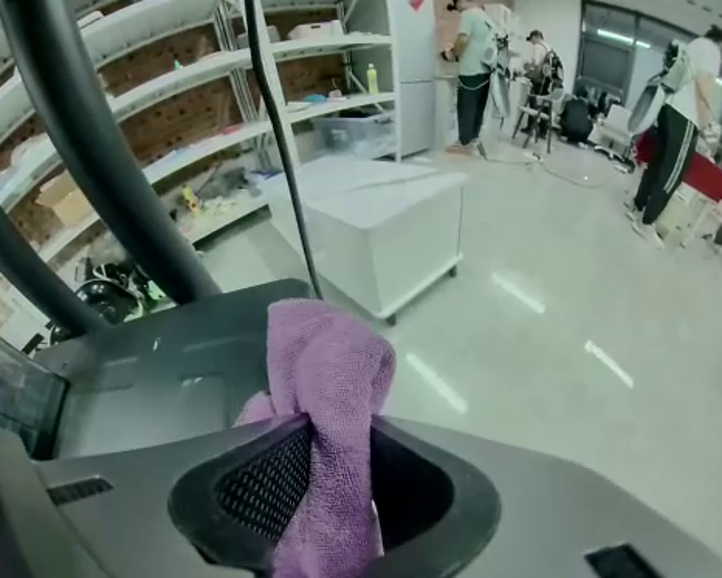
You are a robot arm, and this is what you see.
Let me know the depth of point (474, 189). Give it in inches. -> 63.5 in, roughly.
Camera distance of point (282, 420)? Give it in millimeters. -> Roughly 85 mm.
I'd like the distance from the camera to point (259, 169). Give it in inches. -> Around 70.1 in.
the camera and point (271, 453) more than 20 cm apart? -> No
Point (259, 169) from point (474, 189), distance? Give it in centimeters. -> Around 172.8 cm.
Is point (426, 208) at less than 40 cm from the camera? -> No
